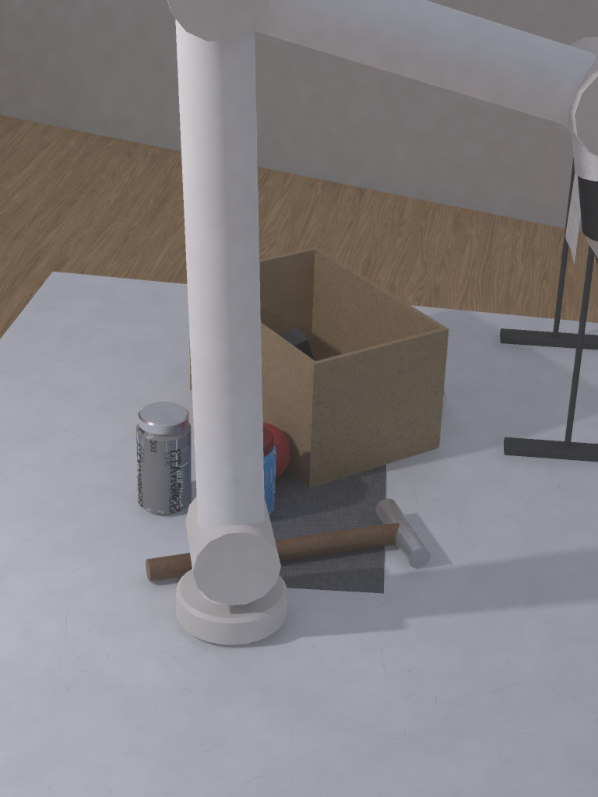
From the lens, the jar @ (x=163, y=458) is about 1.82 metres away.
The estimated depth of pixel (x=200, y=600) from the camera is 1.65 metres.
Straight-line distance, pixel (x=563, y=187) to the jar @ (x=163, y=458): 2.89 metres.
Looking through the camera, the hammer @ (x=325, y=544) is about 1.78 metres away.
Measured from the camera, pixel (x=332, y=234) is 4.44 metres away.
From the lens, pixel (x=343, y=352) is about 2.16 metres away.
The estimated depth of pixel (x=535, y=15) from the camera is 4.31 metres.
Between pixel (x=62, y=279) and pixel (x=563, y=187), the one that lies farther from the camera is pixel (x=563, y=187).
